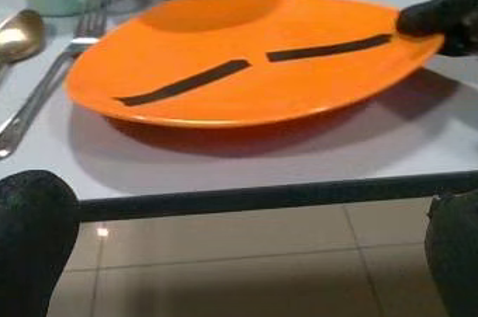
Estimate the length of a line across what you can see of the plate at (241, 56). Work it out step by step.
True size: about 22.4 cm
Endpoints: (69, 74), (440, 37)
Apparent size = sqrt((440 - 69)^2 + (74 - 37)^2) = 373 px
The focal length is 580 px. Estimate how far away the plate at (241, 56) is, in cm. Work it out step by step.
Distance = focal length * true size / apparent size = 580 * 22.4 / 373 = 34.8 cm
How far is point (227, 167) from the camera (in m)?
0.302
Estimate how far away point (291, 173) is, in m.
0.297
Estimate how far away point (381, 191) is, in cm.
28.9
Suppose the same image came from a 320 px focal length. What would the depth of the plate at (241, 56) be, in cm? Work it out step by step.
Distance = focal length * true size / apparent size = 320 * 22.4 / 373 = 19.2 cm
